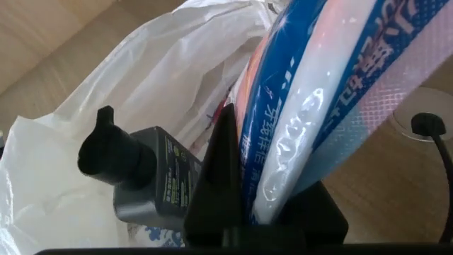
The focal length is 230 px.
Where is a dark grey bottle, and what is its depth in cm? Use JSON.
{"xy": [140, 161], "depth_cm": 14.3}
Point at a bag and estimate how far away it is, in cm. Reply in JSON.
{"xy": [164, 78], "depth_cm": 26.9}
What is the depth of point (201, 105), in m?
0.290
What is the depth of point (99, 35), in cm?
46.4
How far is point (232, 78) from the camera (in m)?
0.292
